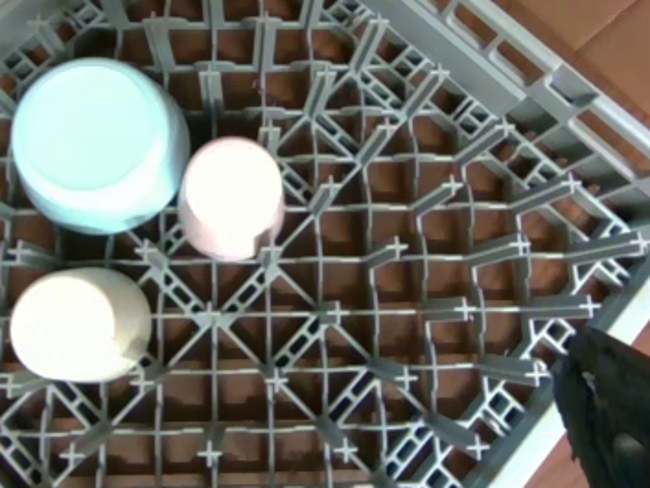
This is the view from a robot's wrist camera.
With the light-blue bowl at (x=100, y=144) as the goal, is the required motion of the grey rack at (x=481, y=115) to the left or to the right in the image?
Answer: Left
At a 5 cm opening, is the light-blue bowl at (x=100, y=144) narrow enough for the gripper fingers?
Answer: No
